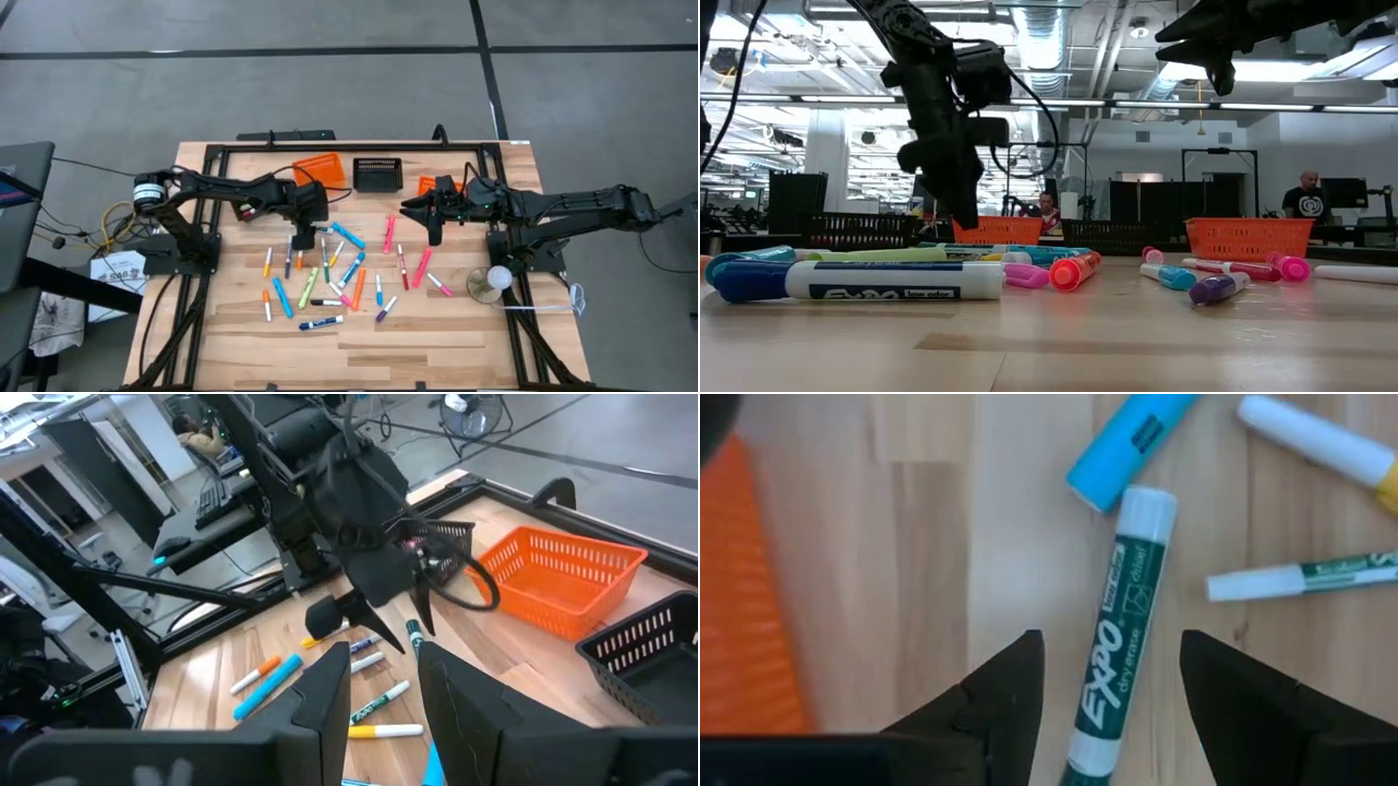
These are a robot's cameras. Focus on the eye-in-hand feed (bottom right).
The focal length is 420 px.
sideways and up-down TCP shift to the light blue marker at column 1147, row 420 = 0.01m right; 0.06m up
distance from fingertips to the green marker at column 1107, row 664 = 0.02m
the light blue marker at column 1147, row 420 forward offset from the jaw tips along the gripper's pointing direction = 0.04m
